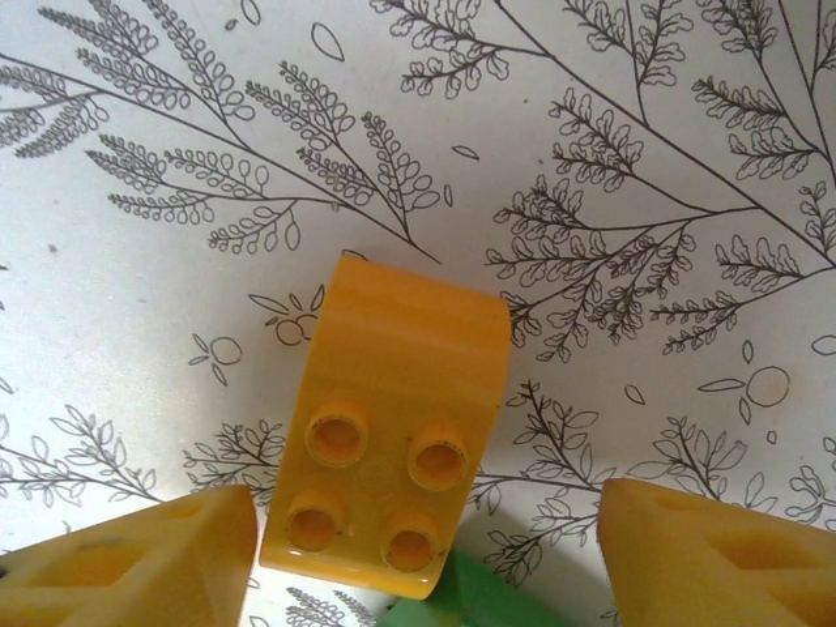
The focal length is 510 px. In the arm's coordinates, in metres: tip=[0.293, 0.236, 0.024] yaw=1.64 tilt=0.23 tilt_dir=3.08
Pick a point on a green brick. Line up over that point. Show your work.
Green brick: at (457, 605)
Spot straight below the gripper: (428, 507)
Gap right in the picture ≈ 0.005 m
Gap up in the picture ≈ -0.018 m
Picture right, in the arm's axes = (cos(yaw), sin(yaw)) = (cos(1.64), sin(1.64)) = (-0.069, 0.998)
Picture up, in the arm's axes = (-sin(yaw), cos(yaw)) = (-0.998, -0.069)
Move = gap right × picture right + gap up × picture up = 0.005 × (-0.069, 0.998) + (-0.018) × (-0.998, -0.069) = (0.018, 0.006) m
New position = tip + move = (0.293, 0.236) + (0.018, 0.006) = (0.311, 0.242) m
Length of the move = √(0.018² + 0.006²) = 0.019 m
Already lined up (within 0.02 m)? 0.019 < 0.02, so yes
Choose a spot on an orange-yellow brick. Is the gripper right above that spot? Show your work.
Orange-yellow brick: at (393, 433)
Spot straight below the gripper: (428, 507)
Gap right in the picture ≈ -0.006 m
Gap up in the picture ≈ 0.019 m
Picture right, in the arm's axes = (cos(yaw), sin(yaw)) = (cos(1.64), sin(1.64)) = (-0.069, 0.998)
Picture up, in the arm's axes = (-sin(yaw), cos(yaw)) = (-0.998, -0.069)
Move = gap right × picture right + gap up × picture up = -0.006 × (-0.069, 0.998) + 0.019 × (-0.998, -0.069) = (-0.019, -0.007) m
New position = tip + move = (0.293, 0.236) + (-0.019, -0.007) = (0.274, 0.229) m
Length of the move = √((-0.019)² + (-0.007)²) = 0.02025 m
Lined up (within 0.02 m)? 0.02025 ≥ 0.02, so no
